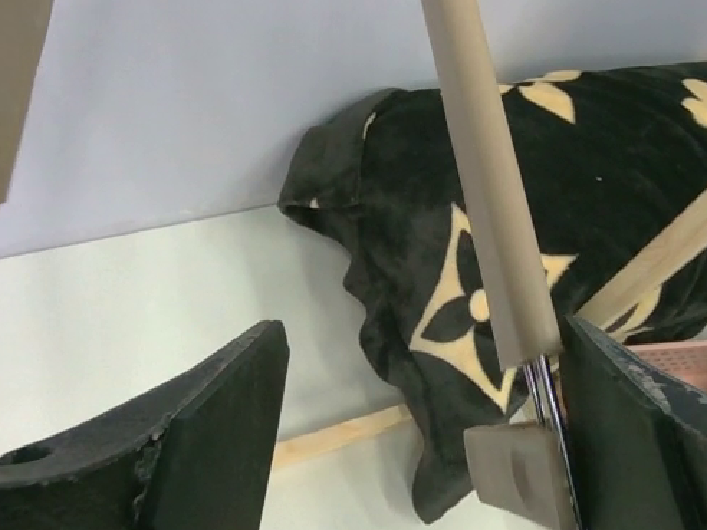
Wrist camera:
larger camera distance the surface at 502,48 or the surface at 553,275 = surface at 502,48
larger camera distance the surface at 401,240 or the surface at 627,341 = surface at 627,341
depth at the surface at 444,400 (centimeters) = 49.2
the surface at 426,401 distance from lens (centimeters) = 51.3
